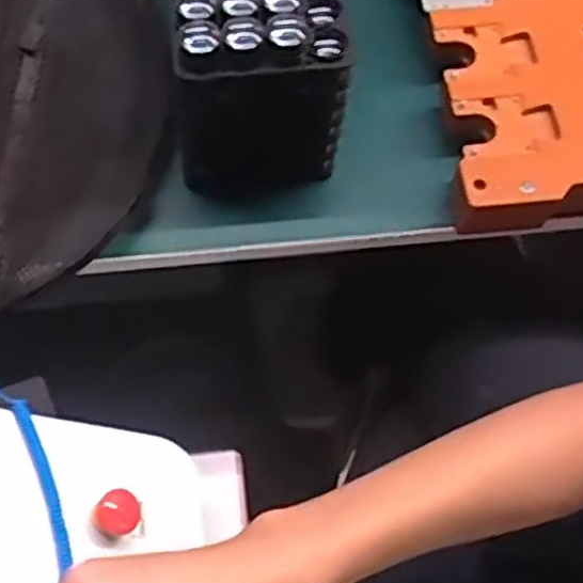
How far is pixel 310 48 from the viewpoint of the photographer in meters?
0.449

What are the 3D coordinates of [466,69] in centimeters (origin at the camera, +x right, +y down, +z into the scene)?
(11.1, -14.2, 54.9)

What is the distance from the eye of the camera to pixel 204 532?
0.601 m

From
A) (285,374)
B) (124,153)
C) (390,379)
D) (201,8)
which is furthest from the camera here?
(285,374)

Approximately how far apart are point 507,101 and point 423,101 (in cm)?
6.2

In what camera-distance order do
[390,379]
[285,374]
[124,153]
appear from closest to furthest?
[124,153] < [390,379] < [285,374]

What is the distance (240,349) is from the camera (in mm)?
1093

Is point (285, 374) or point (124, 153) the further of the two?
point (285, 374)

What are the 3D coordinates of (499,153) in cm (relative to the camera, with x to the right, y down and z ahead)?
(12.8, -8.5, 52.7)

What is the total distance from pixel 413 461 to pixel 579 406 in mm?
99

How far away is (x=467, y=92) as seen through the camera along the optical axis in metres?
0.544

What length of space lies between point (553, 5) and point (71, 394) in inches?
34.84

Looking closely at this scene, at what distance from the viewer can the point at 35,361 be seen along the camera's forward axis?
3.926 feet

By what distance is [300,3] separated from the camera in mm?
454

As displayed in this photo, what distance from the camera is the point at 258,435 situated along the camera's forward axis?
114.3 centimetres

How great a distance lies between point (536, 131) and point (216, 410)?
72.5cm

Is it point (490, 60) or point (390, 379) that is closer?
point (490, 60)

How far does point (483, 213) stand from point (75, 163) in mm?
262

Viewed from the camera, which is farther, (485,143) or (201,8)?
(485,143)

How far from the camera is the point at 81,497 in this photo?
497 millimetres

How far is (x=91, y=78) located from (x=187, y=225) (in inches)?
4.77

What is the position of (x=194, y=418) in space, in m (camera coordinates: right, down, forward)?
(-0.143, 0.187, 1.170)

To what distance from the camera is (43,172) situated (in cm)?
52.5
